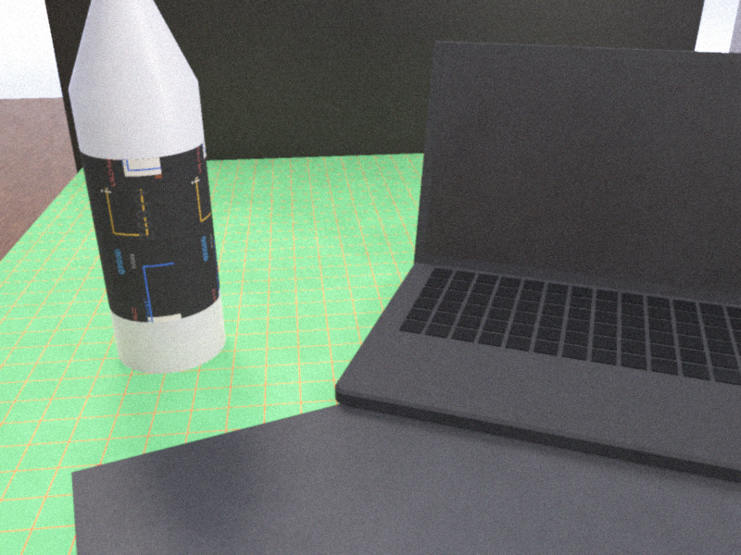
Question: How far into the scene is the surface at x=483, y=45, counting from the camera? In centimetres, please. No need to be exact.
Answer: 56 centimeters

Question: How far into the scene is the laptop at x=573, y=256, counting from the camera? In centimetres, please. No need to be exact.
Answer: 57 centimeters

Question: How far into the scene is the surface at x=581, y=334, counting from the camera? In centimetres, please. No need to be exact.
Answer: 50 centimeters

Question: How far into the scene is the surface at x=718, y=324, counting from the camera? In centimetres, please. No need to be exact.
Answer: 51 centimeters

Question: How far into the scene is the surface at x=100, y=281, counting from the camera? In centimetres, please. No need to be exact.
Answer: 60 centimeters

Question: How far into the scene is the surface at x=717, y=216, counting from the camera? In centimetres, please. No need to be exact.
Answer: 53 centimeters

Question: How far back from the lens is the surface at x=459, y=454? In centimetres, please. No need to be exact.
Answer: 40 centimeters

